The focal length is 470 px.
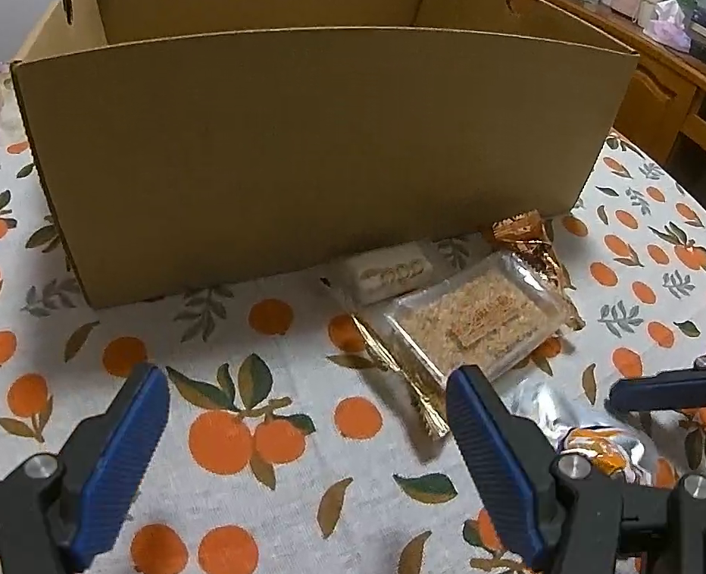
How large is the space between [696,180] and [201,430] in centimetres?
157.7

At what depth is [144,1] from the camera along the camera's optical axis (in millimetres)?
276

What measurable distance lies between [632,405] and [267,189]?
7.52 inches

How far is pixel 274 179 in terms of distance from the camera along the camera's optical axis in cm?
17.6

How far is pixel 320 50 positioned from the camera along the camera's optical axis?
0.140 metres

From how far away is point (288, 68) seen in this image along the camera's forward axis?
14.1cm

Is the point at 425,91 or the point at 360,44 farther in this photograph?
the point at 425,91

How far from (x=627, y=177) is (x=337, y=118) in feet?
1.040

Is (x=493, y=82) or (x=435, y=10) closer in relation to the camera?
(x=493, y=82)

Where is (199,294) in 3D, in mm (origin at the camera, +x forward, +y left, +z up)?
(209, 71, -4)

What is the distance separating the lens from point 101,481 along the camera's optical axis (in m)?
0.071

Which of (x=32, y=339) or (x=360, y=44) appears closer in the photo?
(x=360, y=44)

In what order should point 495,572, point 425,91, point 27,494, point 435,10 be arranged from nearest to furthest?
1. point 27,494
2. point 495,572
3. point 425,91
4. point 435,10

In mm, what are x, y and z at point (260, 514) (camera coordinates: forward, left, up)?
(148, 31, -81)

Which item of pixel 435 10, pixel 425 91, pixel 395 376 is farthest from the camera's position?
pixel 435 10

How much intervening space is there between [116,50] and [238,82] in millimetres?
42

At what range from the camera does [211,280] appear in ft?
0.682

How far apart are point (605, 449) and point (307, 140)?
0.173m

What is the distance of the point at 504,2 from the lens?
0.943 feet

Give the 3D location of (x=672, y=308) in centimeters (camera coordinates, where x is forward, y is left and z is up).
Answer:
(24.9, -20.7, -1.8)

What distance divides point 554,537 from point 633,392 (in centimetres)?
15.1

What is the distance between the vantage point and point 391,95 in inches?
6.53

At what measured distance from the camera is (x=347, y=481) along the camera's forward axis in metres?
0.161
